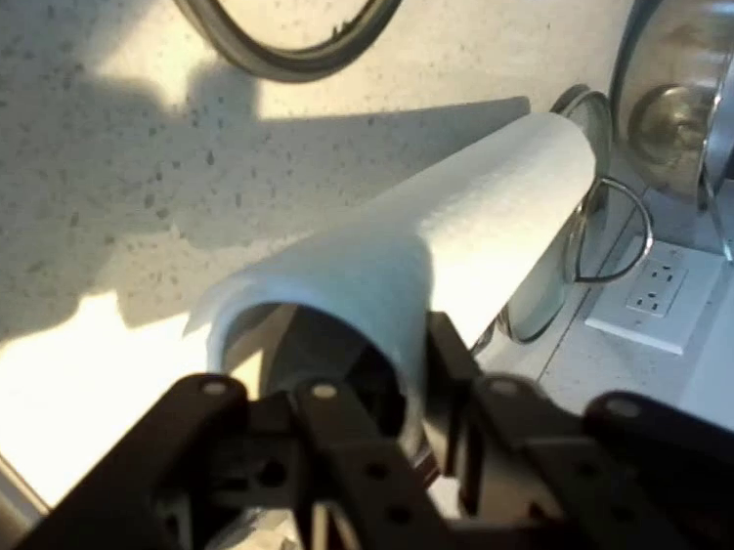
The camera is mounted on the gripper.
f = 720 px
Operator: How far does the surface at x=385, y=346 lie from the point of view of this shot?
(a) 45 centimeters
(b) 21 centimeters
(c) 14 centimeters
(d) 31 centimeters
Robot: (c)
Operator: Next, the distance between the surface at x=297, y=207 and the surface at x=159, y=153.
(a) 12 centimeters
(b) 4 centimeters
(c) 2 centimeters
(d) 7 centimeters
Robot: (d)
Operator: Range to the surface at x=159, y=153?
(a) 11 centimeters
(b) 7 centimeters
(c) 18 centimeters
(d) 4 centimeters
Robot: (c)
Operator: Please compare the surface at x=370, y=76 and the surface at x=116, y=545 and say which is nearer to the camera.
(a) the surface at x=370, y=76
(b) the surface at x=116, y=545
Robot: (b)
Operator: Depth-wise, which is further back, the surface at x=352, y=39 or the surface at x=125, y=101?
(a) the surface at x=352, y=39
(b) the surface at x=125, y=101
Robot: (a)
